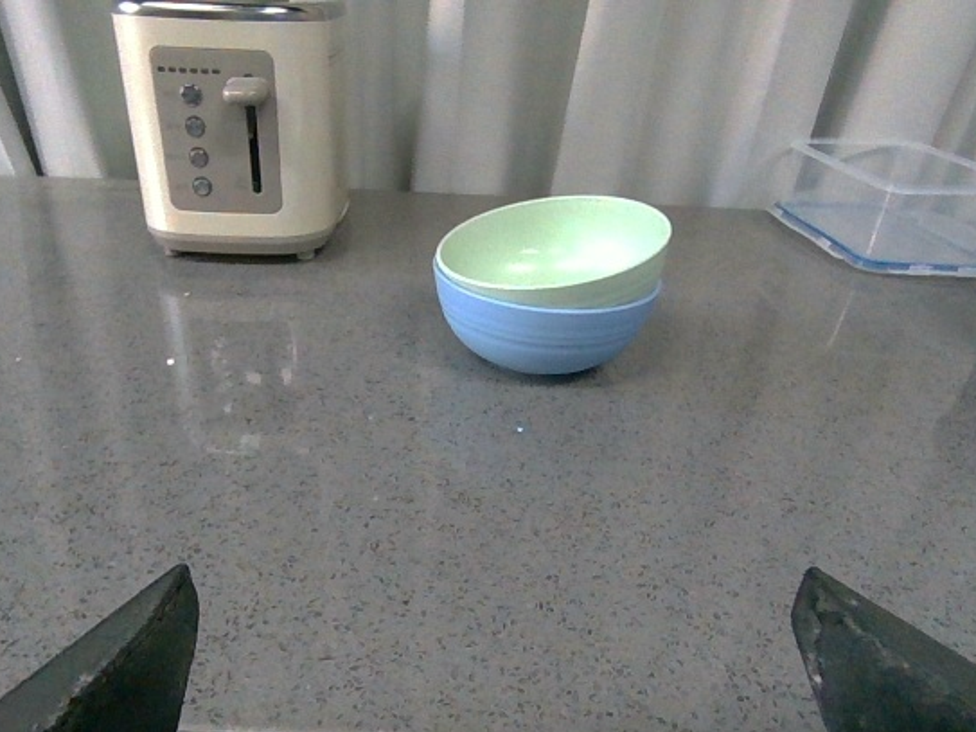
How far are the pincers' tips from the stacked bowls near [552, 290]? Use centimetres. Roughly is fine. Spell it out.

Twenty-nine centimetres

